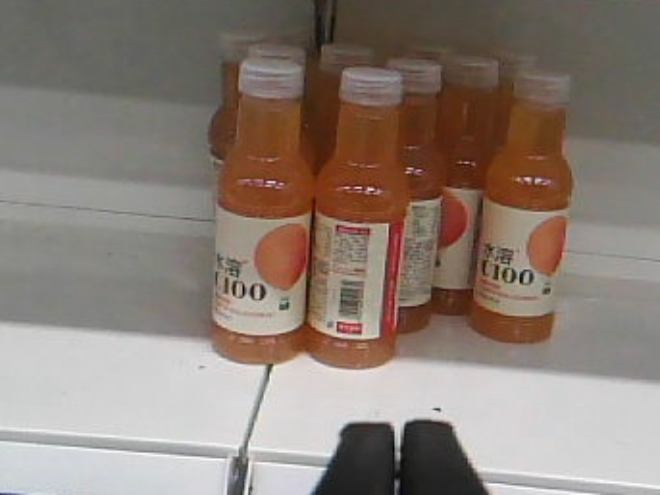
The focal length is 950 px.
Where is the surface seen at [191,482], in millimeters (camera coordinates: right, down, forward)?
(-78, 134, 547)

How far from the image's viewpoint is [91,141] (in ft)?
2.814

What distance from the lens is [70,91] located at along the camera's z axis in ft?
2.777

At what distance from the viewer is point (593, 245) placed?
2.797ft

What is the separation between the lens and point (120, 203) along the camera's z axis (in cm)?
86.9

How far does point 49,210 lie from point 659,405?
55.0 cm

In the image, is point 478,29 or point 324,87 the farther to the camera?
point 478,29

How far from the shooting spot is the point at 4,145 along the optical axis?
864mm

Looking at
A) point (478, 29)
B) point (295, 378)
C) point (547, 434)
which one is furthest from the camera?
point (478, 29)

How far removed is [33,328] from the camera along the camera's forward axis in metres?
0.679

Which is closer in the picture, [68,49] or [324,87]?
[324,87]

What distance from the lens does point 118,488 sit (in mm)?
551

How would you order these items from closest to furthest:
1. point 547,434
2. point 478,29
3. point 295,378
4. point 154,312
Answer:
point 547,434, point 295,378, point 154,312, point 478,29

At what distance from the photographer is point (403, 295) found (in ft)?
2.263

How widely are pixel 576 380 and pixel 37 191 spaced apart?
1.651ft

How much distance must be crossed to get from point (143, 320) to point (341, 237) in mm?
174

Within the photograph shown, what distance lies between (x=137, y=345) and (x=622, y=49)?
46.6cm

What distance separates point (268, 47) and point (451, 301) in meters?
0.248

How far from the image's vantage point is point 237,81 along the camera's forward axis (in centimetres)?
66.5

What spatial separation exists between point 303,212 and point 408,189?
7.3 centimetres

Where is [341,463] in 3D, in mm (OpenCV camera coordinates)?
(1, 23, 103)

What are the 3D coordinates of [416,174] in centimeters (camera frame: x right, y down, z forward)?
(5.9, -5.0, 65.2)
